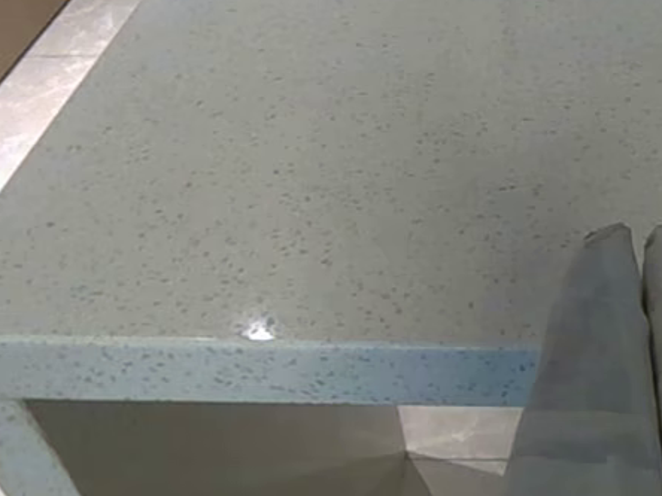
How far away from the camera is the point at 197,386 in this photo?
0.45 m

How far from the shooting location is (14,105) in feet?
8.04

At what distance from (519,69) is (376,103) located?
9.2 centimetres

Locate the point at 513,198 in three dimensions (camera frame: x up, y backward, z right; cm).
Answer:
(2.5, -48.9, 9.3)

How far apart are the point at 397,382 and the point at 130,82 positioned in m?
0.29

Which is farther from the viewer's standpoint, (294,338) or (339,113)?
(339,113)

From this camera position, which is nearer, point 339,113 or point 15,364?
point 15,364

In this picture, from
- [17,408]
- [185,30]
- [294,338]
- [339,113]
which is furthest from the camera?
[185,30]

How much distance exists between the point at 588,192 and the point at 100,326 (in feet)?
0.79

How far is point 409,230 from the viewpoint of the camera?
479mm

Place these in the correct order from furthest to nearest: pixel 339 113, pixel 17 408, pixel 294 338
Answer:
pixel 339 113 > pixel 17 408 > pixel 294 338

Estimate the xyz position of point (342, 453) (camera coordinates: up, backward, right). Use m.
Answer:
(-0.223, -1.061, 0.014)

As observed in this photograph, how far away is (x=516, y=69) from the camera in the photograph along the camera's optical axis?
23.20 inches

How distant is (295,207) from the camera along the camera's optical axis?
50.5 cm

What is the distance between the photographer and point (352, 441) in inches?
43.45

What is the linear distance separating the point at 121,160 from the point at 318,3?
20.2 cm

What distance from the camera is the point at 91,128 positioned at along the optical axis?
586mm

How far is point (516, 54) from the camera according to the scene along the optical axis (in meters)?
0.61

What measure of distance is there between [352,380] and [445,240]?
0.280 feet

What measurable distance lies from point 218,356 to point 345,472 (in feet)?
2.20

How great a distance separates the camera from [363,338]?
0.42 metres

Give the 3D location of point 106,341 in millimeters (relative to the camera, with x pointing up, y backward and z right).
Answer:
(-42, -449, -94)
